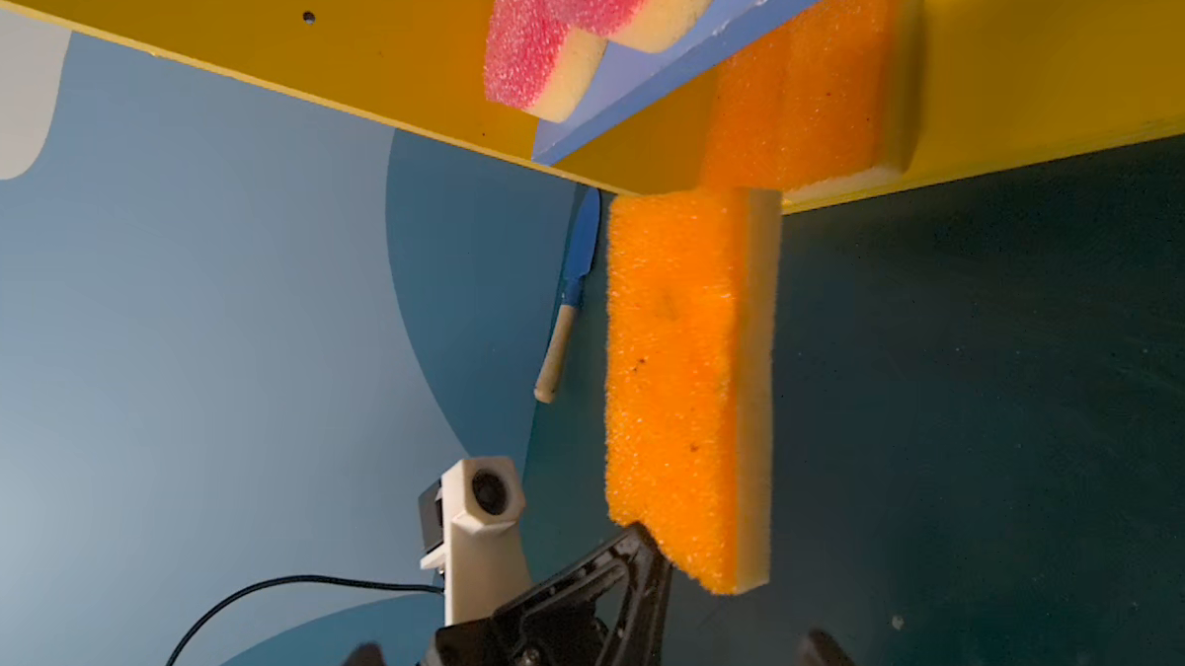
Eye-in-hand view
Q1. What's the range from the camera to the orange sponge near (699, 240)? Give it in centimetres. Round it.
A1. Somewhere near 21cm.

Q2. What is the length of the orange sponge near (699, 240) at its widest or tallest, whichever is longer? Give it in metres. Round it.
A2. I'd guess 0.11m.

